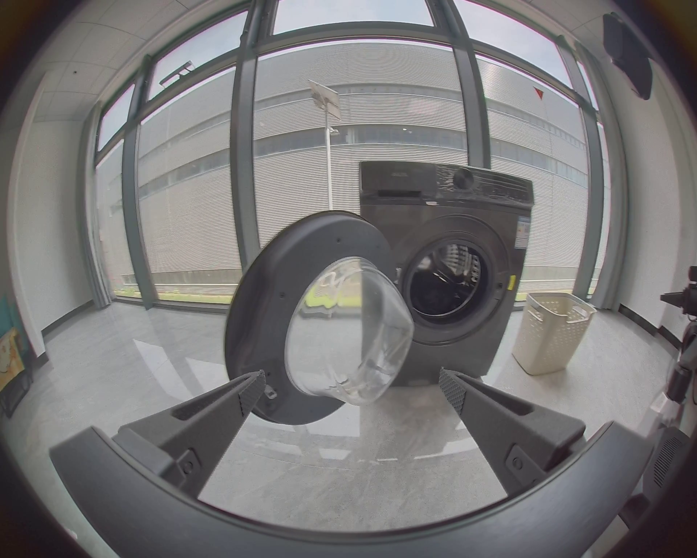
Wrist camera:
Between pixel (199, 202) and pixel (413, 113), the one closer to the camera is pixel (413, 113).
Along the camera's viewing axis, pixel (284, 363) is 26.9 centimetres out.
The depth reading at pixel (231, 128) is 85.9 centimetres.
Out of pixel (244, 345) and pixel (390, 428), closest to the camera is pixel (244, 345).
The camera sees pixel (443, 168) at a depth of 44.8 centimetres.
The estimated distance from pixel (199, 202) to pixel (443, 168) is 161.1 centimetres.
